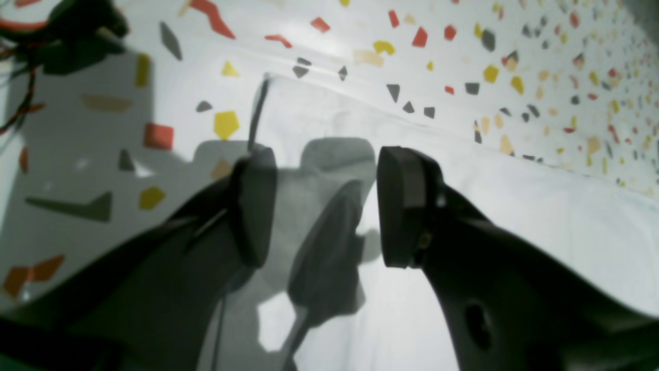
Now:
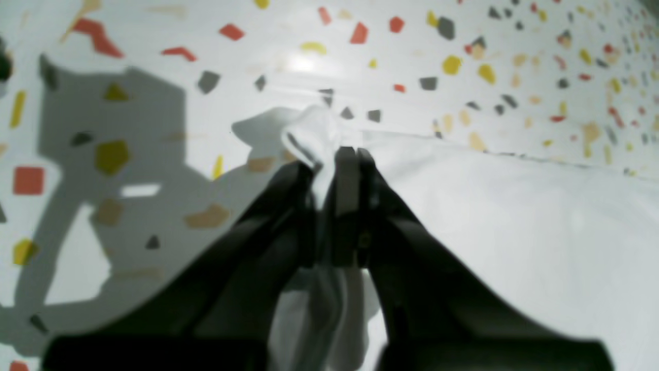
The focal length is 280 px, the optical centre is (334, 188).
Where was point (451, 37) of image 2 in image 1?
[492, 49]
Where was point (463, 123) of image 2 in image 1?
[497, 126]
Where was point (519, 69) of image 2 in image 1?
[542, 84]
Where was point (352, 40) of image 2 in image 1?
[414, 43]
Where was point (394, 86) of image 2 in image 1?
[445, 88]
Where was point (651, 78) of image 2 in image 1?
[645, 102]
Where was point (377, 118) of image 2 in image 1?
[431, 115]
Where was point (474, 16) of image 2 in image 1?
[511, 32]
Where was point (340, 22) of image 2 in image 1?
[406, 26]
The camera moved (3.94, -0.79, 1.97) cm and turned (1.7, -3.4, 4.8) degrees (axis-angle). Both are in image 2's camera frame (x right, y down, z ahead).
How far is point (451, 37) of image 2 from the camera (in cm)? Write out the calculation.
In image 1: (492, 49)
Lens distortion: small
With the camera's turn undone = (492, 49) rotated by (-1.7, 3.4, -4.8) degrees = (500, 41)
Parallax in x = 500 - 451 = 49 px
Pixels from centre = 500 - 334 = 166 px
Depth = (focal length * move right - pixels from centre * move ahead) / parallax = (280 * 3.94 - 166 * 1.97) / 49 = (1103.2 - 327.02) / 49 = 776.18 / 49 = 15.8 cm
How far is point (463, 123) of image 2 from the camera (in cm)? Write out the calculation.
In image 1: (497, 126)
Lens distortion: small
With the camera's turn undone = (497, 126) rotated by (-1.7, 3.4, -4.8) degrees = (513, 118)
Parallax in x = 513 - 463 = 50 px
Pixels from centre = 513 - 334 = 179 px
Depth = (focal length * move right - pixels from centre * move ahead) / parallax = (280 * 3.94 - 179 * 1.97) / 50 = (1103.2 - 352.63) / 50 = 750.57 / 50 = 15.0 cm
